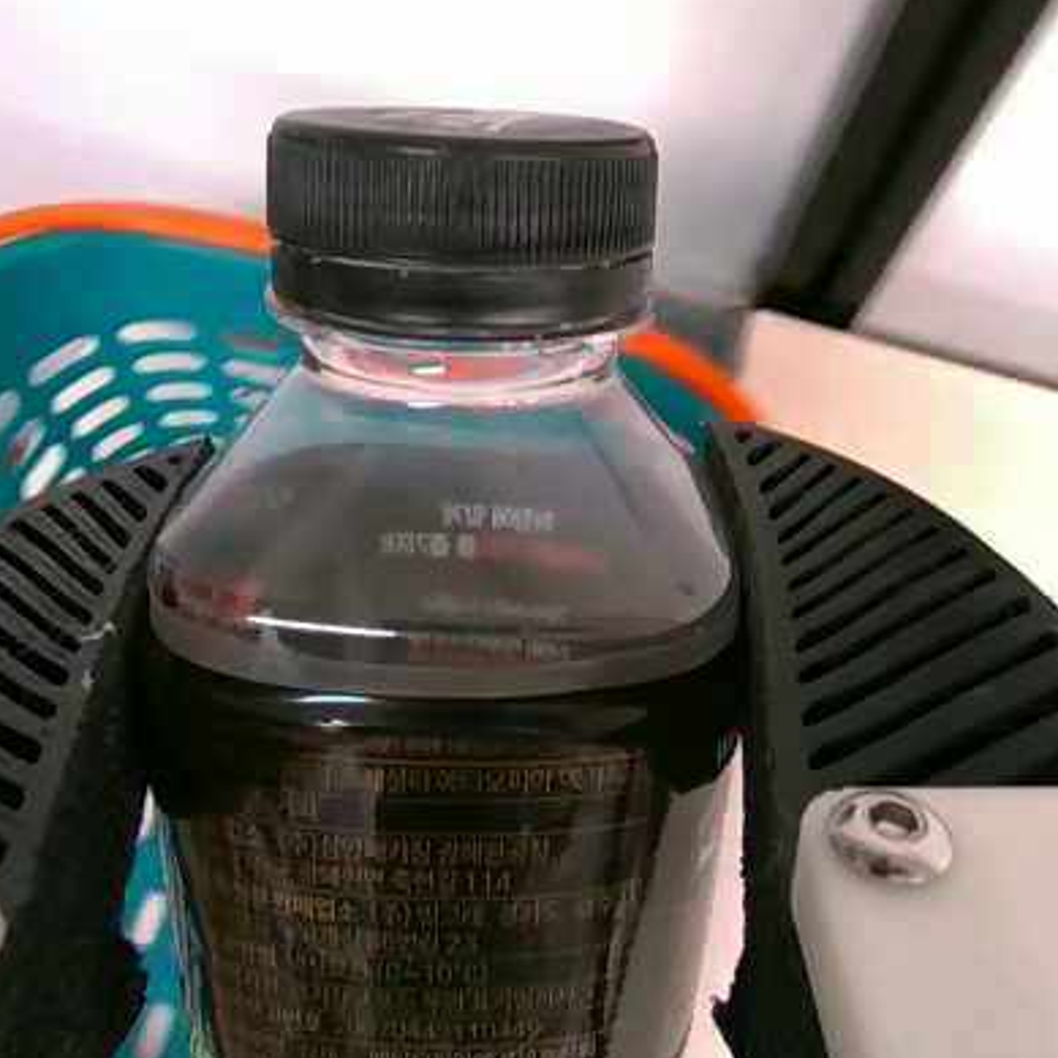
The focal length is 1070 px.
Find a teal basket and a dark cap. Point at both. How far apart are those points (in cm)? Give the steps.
Teal basket: pixel (69, 354), depth: about 39.1 cm
Dark cap: pixel (425, 221), depth: about 9.2 cm
Difference across the image: about 16.5 cm
Depth difference = 39.1 - 9.2 = 29.9 cm
Total distance = sqrt(difference across the image^2 + depth difference^2) = sqrt(16.5^2 + 29.9^2) = 34.2 cm
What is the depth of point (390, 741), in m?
0.086
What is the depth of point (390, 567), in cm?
9.2
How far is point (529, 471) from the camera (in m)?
0.099
